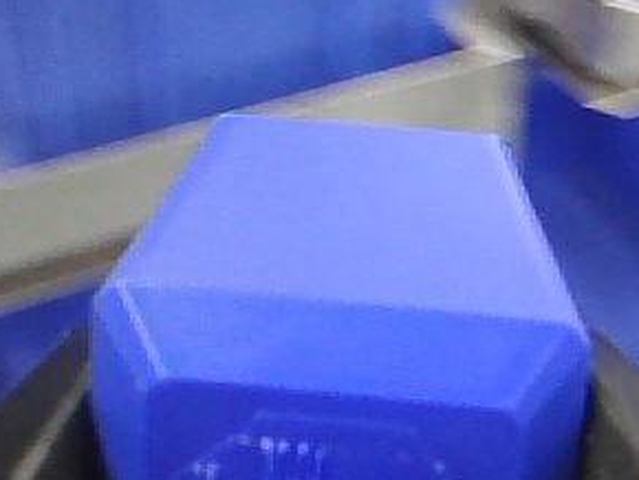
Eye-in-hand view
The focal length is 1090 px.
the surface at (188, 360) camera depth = 9.3 centimeters
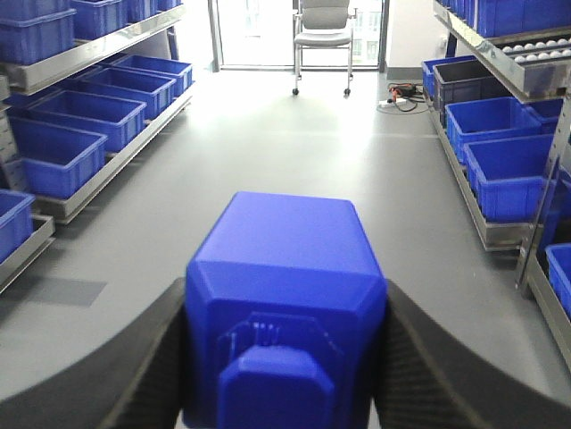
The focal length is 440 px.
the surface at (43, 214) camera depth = 186.0 centimeters
